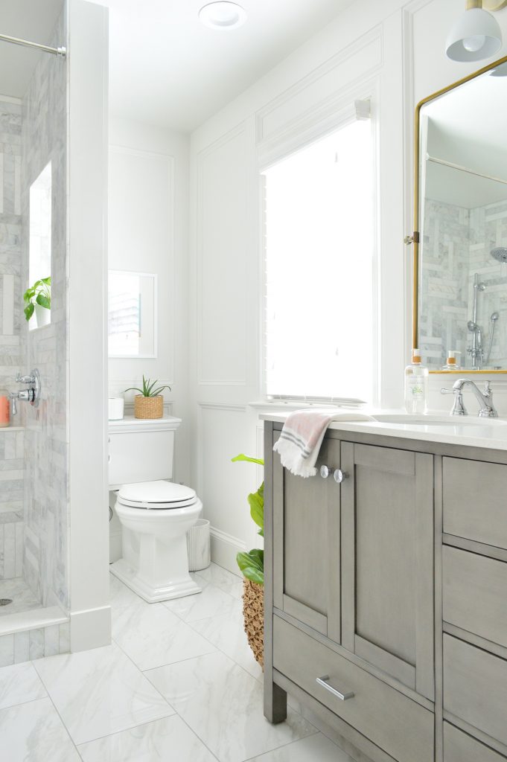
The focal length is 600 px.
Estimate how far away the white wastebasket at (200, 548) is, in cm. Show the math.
Endpoints: (199, 519), (199, 571)
Physical span ≈ 28.2 cm
Span in pixels = 571 - 519 = 52 px
Depth = focal length * physical span / span in pixels = 600 * 28.2 / 52 = 325.4 cm
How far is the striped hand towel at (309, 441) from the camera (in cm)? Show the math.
Endpoints: (294, 475), (361, 412)
Physical span ≈ 23.7 cm
Span in pixels = sqrt((361 - 294)^2 + (475 - 412)^2) = 92 px
Depth = focal length * physical span / span in pixels = 600 * 23.7 / 92 = 154.6 cm
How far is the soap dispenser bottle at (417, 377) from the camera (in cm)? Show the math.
Endpoints: (416, 348), (416, 413)
Physical span ≈ 20.1 cm
Span in pixels = 413 - 348 = 65 px
Depth = focal length * physical span / span in pixels = 600 * 20.1 / 65 = 185.5 cm
